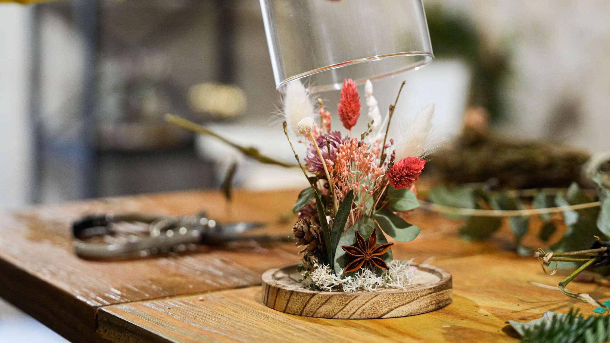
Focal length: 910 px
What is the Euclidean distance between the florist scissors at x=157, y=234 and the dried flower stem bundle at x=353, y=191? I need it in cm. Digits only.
22.2
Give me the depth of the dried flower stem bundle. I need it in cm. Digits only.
51.1
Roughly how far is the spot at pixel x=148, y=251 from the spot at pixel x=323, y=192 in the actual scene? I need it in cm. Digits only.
18.1
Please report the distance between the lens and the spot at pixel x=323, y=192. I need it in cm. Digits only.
53.9
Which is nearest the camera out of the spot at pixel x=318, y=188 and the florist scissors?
spot at pixel x=318, y=188
